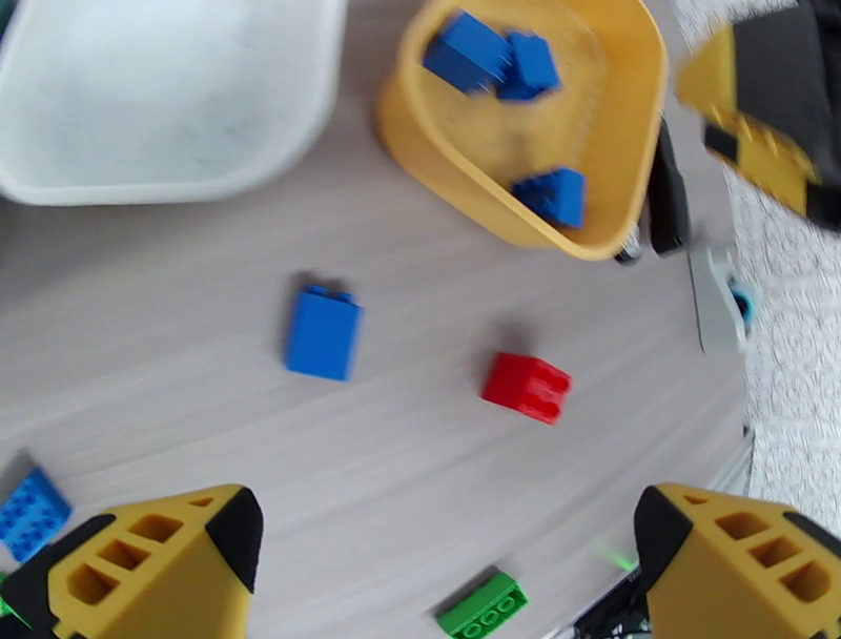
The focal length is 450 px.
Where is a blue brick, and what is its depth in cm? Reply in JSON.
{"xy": [325, 321], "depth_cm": 20.4}
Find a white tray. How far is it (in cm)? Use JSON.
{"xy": [136, 101], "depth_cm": 16.2}
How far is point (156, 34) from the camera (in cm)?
16.0
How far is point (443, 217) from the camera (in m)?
0.25
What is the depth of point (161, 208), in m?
0.18
